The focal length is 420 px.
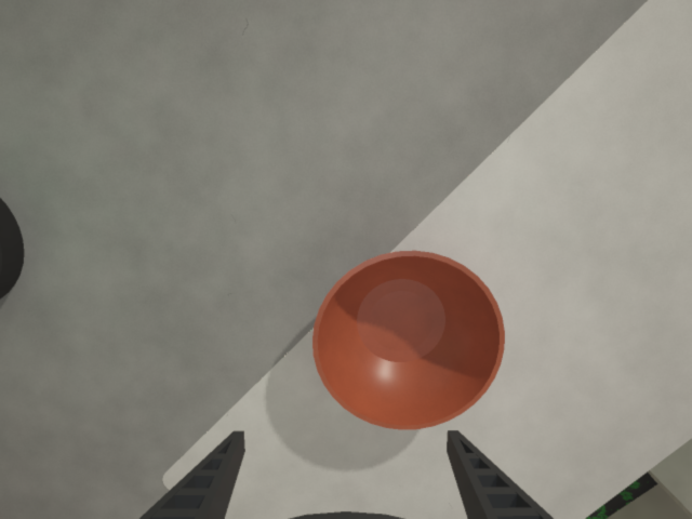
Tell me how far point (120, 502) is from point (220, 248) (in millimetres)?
210

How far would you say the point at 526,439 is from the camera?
0.960ft

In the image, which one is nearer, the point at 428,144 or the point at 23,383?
the point at 428,144

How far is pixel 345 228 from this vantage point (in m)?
0.263

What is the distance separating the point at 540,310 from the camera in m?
0.272

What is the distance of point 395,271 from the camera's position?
25.9cm

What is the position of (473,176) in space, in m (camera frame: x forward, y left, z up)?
(0.255, -0.077, 0.050)

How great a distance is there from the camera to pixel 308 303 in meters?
0.274

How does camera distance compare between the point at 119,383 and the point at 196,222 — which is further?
the point at 119,383

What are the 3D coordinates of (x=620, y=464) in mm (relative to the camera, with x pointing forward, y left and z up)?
(296, -193, -144)

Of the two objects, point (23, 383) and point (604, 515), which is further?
point (604, 515)

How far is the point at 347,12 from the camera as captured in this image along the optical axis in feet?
0.776

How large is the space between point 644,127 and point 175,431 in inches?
14.20

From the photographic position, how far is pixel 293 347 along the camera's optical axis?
0.281 metres

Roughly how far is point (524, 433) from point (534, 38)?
0.252m

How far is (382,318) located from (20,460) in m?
0.282

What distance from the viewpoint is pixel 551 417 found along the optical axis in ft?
0.948
